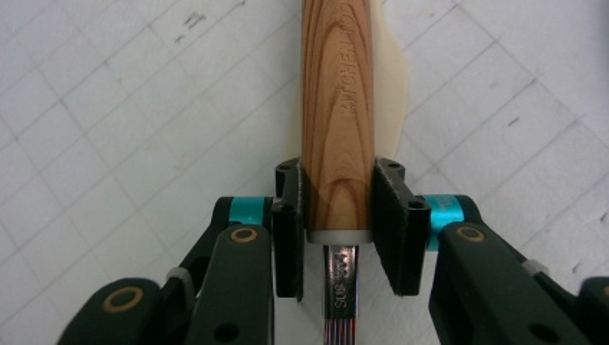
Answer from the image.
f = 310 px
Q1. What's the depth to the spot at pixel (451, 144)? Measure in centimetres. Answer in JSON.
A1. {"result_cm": 11.0}

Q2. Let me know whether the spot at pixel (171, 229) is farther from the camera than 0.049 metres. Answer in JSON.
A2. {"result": true}

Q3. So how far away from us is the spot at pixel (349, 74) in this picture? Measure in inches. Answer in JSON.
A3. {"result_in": 3.2}

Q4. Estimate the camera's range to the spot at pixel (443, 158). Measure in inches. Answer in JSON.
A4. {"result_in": 4.3}

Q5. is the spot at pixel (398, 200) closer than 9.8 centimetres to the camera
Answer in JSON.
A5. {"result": true}

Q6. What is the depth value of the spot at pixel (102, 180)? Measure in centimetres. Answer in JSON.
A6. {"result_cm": 12.3}

